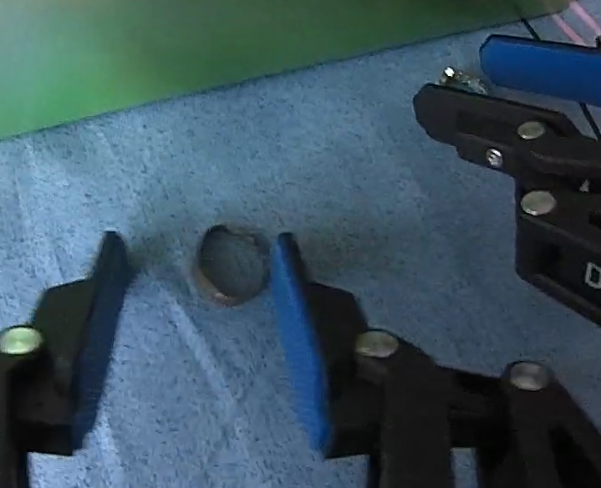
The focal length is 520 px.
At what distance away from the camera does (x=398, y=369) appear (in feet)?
0.262

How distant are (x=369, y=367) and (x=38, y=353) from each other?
0.052 meters

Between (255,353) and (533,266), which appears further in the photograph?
(255,353)

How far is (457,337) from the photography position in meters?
0.144

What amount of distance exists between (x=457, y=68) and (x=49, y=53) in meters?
0.134

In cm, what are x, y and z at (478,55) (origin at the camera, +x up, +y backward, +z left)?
(6.6, -17.7, -6.9)

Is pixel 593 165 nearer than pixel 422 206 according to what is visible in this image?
Yes

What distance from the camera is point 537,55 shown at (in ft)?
0.495

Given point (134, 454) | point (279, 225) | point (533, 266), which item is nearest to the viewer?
point (533, 266)

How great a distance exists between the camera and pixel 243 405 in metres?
0.126

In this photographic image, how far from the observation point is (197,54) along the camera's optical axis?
12.5 centimetres

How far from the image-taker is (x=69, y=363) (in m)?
0.073

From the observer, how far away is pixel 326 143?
152 mm

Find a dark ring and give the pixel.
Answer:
(231,273)

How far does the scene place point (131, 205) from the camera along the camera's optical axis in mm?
133

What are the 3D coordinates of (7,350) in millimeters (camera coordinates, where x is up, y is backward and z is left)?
(-19, -71, 44)

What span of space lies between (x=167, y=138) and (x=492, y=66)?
4.55 inches

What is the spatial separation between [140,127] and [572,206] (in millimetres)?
114
